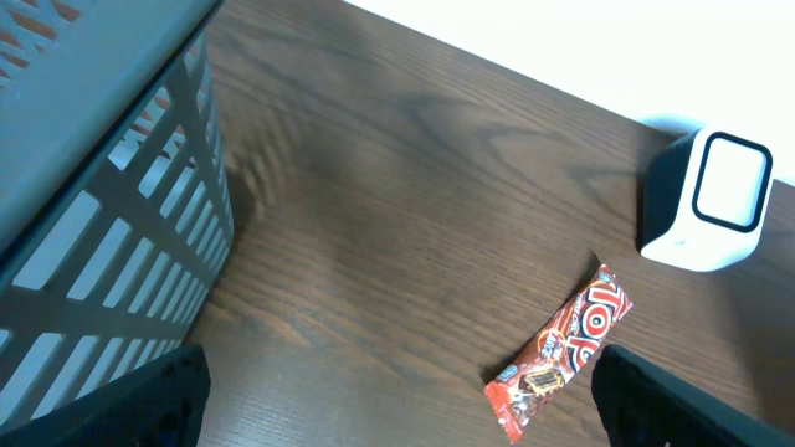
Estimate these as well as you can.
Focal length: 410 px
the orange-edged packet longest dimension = 16.2 centimeters
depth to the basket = 13.7 centimeters
